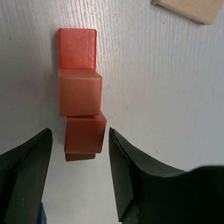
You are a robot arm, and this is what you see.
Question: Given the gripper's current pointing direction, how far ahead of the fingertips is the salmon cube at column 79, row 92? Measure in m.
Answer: Still 0.011 metres.

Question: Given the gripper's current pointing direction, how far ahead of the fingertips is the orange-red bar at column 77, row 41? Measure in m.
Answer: Still 0.052 metres.

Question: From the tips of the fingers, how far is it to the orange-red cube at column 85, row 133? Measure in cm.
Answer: My estimate: 1.0 centimetres.

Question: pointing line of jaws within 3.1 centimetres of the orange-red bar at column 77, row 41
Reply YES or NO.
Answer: NO

